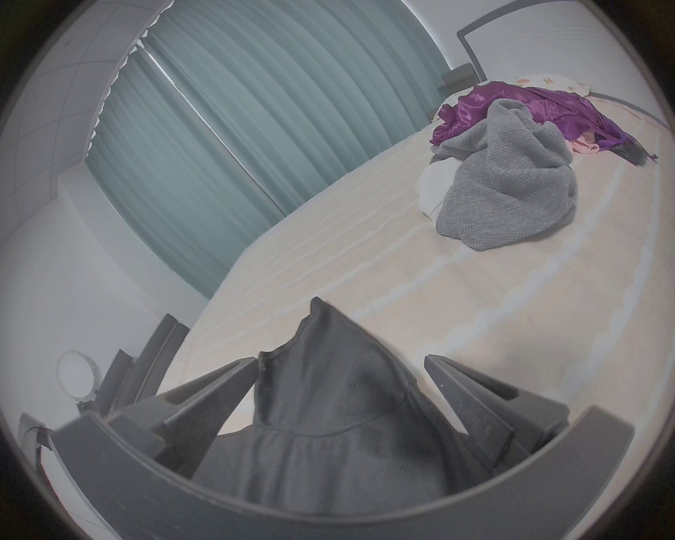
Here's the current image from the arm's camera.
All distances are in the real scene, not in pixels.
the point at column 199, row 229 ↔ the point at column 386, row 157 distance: 1.77 meters
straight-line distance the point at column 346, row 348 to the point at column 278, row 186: 1.39 meters
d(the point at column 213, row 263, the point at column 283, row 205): 1.13 meters
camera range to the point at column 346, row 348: 0.17 meters
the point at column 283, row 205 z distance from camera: 1.37 meters
